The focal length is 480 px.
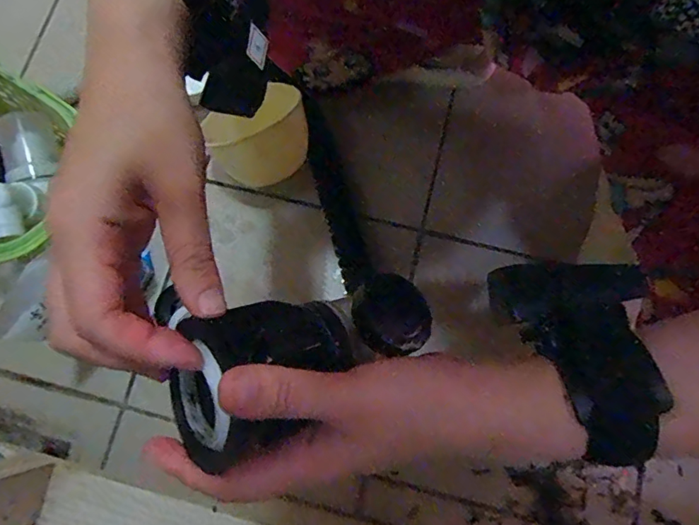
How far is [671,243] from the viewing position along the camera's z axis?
31.1cm

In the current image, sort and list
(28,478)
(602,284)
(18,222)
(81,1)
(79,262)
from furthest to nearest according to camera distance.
1. (81,1)
2. (18,222)
3. (28,478)
4. (602,284)
5. (79,262)

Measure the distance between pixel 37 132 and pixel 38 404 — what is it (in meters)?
0.378

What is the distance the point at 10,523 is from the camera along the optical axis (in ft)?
1.321

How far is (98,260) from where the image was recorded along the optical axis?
0.179 metres

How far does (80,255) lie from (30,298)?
0.334m

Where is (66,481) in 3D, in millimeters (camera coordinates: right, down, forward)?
(-271, 210, 456)

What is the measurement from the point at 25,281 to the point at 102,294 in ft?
1.078

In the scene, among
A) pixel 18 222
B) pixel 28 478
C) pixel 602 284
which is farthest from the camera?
pixel 18 222

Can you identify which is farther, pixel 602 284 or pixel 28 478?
pixel 28 478

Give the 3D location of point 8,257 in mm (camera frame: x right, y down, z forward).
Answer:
(-344, -5, 479)

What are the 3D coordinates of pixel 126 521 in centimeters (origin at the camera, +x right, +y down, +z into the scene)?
(-20.5, 23.7, 43.7)

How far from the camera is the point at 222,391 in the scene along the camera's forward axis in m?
0.174

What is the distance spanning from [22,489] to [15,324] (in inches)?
5.71

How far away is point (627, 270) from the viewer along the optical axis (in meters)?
0.327

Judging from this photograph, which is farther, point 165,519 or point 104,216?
point 165,519

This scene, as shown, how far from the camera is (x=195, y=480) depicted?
0.702 ft

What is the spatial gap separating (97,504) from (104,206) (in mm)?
386

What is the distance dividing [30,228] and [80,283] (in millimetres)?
396

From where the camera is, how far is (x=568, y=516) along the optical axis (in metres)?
0.545

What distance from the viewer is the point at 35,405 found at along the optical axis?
0.669 meters

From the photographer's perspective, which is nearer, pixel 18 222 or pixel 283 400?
pixel 283 400

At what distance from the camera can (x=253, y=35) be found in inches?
10.16
